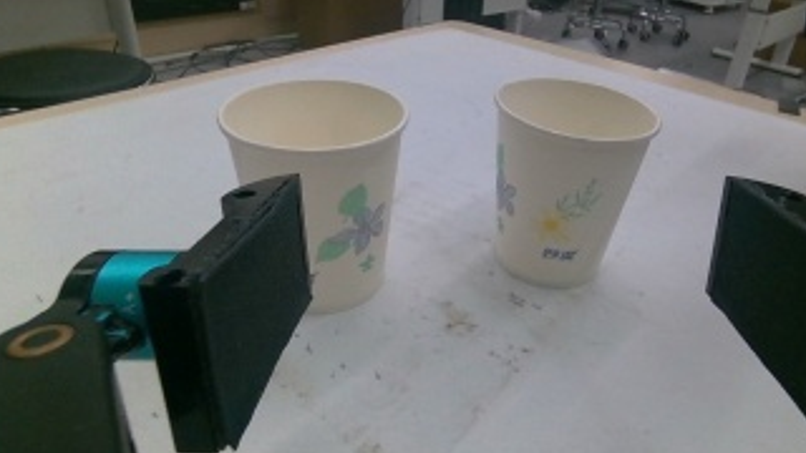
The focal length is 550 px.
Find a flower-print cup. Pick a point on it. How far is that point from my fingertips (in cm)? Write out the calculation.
Where the fingertips would meet: at (507, 236), depth: about 11.4 cm
Flower-print cup: at (595, 149), depth: about 21.0 cm
Ahead = object depth - fingertip depth = 21.0 - 11.4 = 9.6 cm
Right of the fingertips: about 4.2 cm
Down from the fingertips: about -2.7 cm
Total distance = sqrt(ahead^2 + right^2 + down^2) = sqrt(9.6^2 + 4.2^2 + (-2.7)^2) = 10.8 cm
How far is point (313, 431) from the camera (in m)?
0.182
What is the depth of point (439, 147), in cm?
37.7
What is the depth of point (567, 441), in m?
0.186
